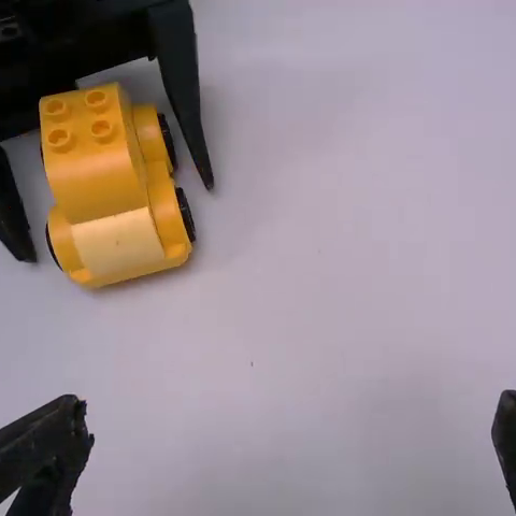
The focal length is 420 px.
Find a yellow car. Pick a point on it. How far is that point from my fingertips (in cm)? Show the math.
Where the fingertips would meet: at (290, 417), depth ≈ 9.5 cm
Yellow car: at (96, 188), depth ≈ 16.2 cm
Forward = object depth − fingertip depth = 16.2 − 9.5 = 6.7 cm
Right of the fingertips ≈ -7.4 cm
Down from the fingertips ≈ -6.3 cm
Distance = √(forward² + right² + down²) = √(6.7² + (-7.4)² + (-6.3)²) = 11.8 cm
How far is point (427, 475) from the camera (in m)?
0.168
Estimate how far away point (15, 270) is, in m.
0.200
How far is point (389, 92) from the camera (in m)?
0.254
